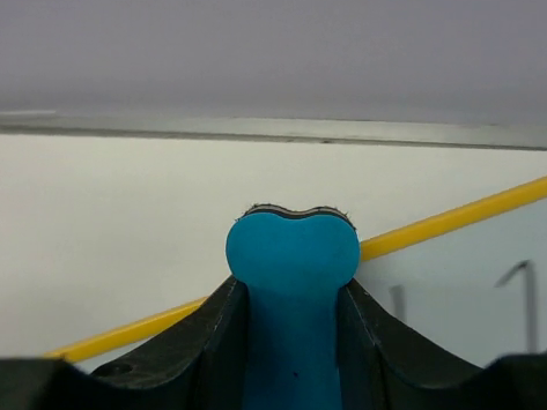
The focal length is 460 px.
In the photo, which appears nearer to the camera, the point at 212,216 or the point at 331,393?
the point at 331,393

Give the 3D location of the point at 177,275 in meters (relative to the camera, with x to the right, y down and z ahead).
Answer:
(-0.079, 0.058, 0.376)

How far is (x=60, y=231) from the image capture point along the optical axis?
16.89 inches

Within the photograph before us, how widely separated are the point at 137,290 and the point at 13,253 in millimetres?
142

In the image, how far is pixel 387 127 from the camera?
1.349 feet

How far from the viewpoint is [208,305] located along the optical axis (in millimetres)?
113

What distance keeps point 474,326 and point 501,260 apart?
0.053 m

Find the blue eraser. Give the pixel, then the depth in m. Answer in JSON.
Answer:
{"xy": [293, 327], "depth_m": 0.131}

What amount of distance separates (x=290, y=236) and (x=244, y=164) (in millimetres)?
294

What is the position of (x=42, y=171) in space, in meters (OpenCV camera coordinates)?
(-0.236, -0.034, 0.475)

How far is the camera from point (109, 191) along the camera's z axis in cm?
43.9

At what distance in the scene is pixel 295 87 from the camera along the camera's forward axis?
0.413m

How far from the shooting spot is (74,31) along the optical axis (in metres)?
0.413

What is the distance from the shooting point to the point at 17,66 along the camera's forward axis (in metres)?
0.478

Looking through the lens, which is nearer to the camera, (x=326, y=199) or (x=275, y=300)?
(x=275, y=300)

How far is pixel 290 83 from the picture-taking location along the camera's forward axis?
0.410 metres

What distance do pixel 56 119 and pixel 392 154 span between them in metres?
0.378

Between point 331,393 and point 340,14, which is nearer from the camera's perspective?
point 331,393
